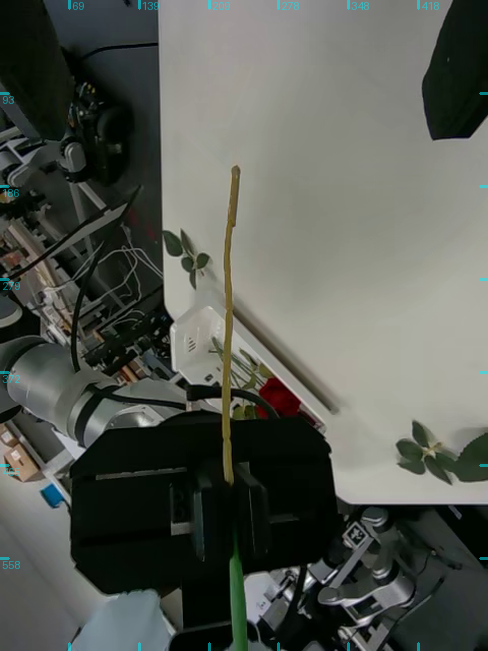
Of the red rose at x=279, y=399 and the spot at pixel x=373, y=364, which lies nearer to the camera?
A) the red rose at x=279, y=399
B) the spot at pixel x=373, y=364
B
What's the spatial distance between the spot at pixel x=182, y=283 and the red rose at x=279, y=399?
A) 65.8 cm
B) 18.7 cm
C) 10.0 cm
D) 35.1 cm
D
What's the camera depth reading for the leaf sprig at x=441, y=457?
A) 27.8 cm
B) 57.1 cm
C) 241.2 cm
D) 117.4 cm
B
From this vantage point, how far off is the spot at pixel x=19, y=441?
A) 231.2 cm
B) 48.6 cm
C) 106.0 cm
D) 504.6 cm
D
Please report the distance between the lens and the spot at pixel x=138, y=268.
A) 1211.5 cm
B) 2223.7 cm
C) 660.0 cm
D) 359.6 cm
D
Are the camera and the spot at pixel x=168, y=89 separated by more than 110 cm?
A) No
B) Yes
A
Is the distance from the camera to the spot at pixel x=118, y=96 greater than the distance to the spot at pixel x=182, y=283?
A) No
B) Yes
B
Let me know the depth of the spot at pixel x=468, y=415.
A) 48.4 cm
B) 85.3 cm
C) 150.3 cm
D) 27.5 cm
A
